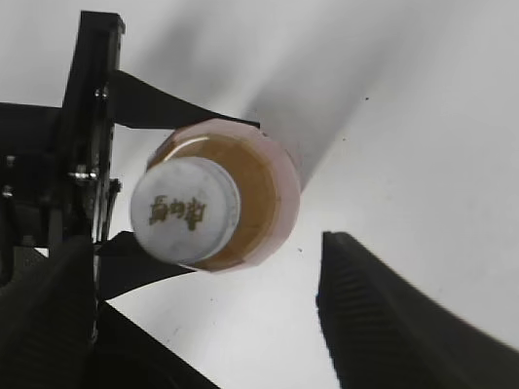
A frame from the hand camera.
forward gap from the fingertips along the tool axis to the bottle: 0.019m
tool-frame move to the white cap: Left 0.006m; up 0.010m; forward 0.018m
